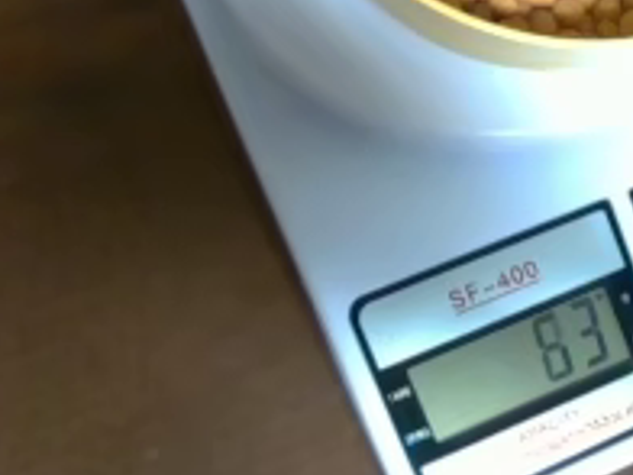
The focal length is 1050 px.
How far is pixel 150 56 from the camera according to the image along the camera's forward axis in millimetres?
278

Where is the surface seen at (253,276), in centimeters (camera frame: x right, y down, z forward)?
(-1.4, 1.0, 26.7)

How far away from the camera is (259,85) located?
25.2cm

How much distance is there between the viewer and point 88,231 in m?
0.269

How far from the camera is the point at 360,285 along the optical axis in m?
0.243

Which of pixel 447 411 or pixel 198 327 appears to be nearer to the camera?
pixel 447 411

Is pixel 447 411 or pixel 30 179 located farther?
pixel 30 179

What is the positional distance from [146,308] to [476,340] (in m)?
0.079

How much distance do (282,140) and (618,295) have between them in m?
0.086

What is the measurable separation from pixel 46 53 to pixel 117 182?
0.116ft

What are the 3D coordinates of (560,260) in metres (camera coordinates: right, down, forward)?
(0.057, 0.005, 0.245)

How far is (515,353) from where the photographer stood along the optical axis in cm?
24.3

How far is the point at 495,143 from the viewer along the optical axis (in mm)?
242

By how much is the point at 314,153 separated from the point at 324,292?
0.104 ft

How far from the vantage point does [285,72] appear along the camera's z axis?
0.793ft

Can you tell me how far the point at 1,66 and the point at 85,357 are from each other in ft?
0.236

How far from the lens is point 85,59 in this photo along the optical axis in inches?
10.94

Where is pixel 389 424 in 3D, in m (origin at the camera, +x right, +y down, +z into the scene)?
(0.017, 0.043, 0.240)

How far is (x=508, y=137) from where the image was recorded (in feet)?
0.790
